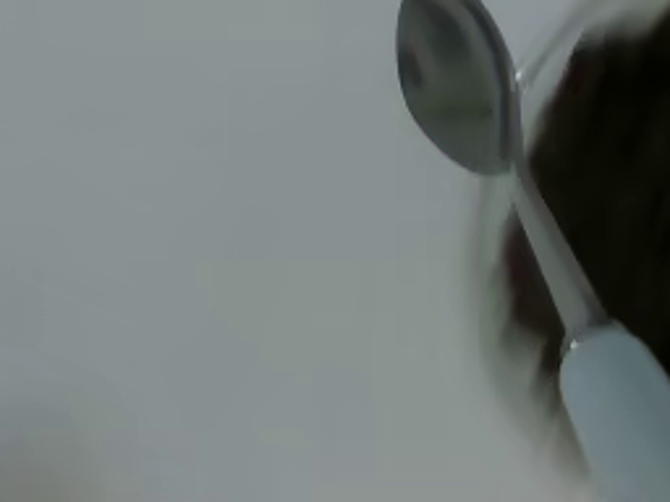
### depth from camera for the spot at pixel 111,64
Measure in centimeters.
About 45.9 centimeters

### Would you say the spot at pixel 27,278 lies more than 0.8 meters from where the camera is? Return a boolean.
False

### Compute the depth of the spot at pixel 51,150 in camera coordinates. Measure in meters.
About 0.471 meters

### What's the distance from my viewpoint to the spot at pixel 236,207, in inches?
About 16.4 inches

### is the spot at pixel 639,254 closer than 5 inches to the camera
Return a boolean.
False

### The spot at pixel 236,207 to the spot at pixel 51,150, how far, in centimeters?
About 8.3 centimeters

